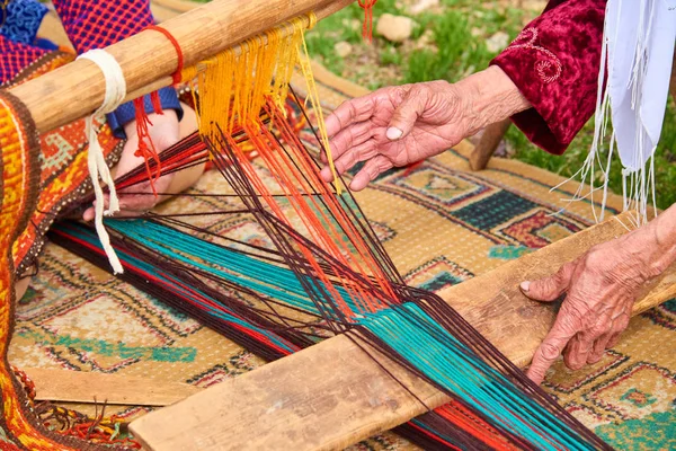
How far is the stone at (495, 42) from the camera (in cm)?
397.3
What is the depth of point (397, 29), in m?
4.000
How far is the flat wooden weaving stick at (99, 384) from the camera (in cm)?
190.7
